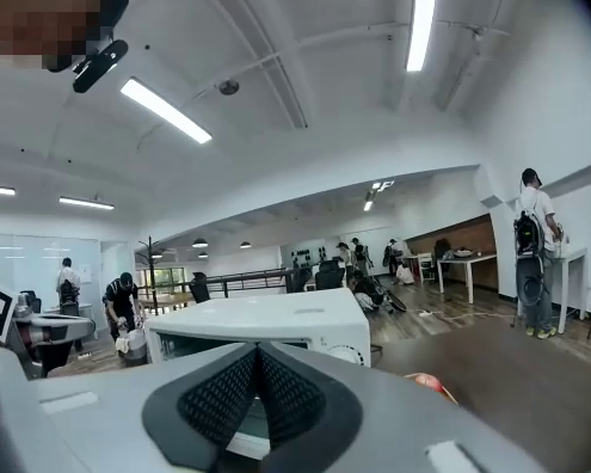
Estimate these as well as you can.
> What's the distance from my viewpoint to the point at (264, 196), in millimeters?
2989
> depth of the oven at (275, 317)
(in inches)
10.4
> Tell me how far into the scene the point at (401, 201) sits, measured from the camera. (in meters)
4.637
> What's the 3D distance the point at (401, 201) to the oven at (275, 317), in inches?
210.8
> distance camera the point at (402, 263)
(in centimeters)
492.6
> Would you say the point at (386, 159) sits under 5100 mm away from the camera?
yes
